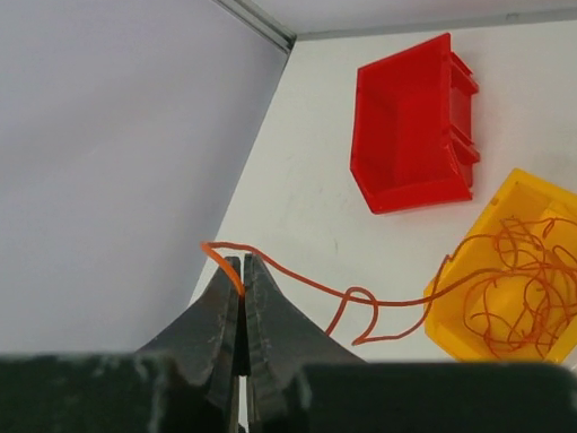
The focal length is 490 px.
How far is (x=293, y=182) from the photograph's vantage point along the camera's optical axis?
0.750 metres

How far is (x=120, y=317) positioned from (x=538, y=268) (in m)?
0.640

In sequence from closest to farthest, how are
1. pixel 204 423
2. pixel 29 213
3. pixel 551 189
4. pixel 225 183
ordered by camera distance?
pixel 204 423 < pixel 551 189 < pixel 29 213 < pixel 225 183

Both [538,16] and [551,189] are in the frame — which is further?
[538,16]

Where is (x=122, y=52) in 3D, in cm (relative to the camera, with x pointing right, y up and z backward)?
(-26.0, 25.5, -72.3)

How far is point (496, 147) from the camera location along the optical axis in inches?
21.62

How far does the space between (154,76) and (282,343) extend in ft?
2.501

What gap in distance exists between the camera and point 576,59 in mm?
520

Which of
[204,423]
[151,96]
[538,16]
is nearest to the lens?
[204,423]

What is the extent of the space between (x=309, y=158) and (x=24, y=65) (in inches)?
16.92

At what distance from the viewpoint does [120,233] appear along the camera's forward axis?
788mm

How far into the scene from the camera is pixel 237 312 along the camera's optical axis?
0.100 metres

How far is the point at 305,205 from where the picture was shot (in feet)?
2.359

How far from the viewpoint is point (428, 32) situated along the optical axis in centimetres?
66.3

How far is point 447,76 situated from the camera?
1.708 ft

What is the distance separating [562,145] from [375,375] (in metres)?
0.546

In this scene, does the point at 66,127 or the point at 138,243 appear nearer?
the point at 66,127

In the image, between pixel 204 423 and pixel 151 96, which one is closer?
pixel 204 423

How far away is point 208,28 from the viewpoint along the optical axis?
31.88 inches

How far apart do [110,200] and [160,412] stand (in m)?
0.786

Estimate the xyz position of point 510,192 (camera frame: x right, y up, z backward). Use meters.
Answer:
(0.191, 0.021, -0.440)

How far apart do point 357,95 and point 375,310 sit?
0.851ft

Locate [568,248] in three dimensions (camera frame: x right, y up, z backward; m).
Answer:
(0.251, -0.028, -0.462)
